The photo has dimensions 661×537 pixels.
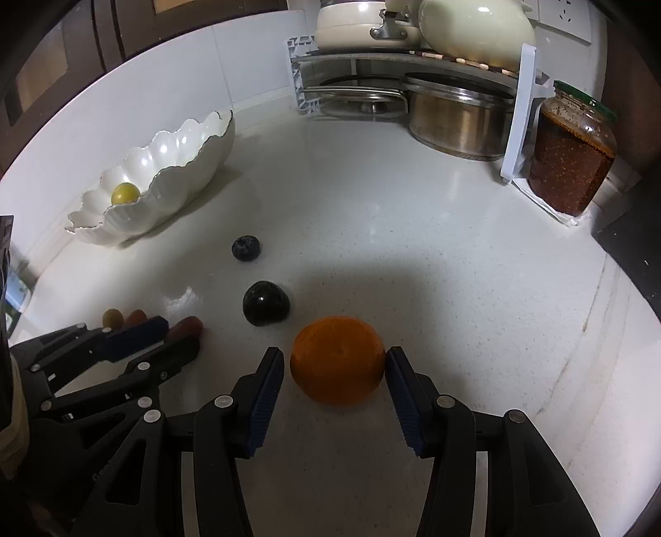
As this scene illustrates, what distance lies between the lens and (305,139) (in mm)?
338

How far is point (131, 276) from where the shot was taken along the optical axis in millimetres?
204

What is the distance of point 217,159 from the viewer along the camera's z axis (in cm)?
24.1

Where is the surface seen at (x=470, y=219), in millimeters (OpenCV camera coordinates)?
(121, -57, 199)

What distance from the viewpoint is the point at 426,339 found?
0.465 feet

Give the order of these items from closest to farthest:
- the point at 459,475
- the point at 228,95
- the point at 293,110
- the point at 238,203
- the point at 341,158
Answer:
the point at 459,475, the point at 238,203, the point at 341,158, the point at 228,95, the point at 293,110

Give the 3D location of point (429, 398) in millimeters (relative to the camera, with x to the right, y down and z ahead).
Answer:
(32, 39, 76)

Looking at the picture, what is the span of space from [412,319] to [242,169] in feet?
0.94

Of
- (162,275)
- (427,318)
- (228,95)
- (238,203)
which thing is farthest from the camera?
(228,95)

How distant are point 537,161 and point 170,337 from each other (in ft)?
1.26

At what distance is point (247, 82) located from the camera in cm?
36.0

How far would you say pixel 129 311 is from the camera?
177 millimetres

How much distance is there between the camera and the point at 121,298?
0.619 feet

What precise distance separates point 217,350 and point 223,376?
0.064 ft

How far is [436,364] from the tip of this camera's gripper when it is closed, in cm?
5.8

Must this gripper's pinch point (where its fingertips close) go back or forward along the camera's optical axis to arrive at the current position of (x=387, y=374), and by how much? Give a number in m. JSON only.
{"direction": "back", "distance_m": 0.023}

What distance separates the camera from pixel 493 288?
0.512 feet

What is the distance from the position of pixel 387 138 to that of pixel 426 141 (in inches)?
2.30

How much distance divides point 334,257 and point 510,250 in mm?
148

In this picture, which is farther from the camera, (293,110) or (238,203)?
(293,110)

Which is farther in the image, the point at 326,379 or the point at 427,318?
the point at 427,318

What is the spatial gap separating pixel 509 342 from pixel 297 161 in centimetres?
29.4

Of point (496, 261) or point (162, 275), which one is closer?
point (496, 261)

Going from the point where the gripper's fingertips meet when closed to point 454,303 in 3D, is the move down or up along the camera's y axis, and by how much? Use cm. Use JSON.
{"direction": "up", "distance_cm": 2.4}

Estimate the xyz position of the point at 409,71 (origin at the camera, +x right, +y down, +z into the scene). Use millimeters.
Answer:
(158, -445, 376)

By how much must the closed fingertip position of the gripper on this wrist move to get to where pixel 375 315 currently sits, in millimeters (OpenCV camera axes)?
(24, -17, 26)

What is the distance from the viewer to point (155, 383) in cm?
9.4
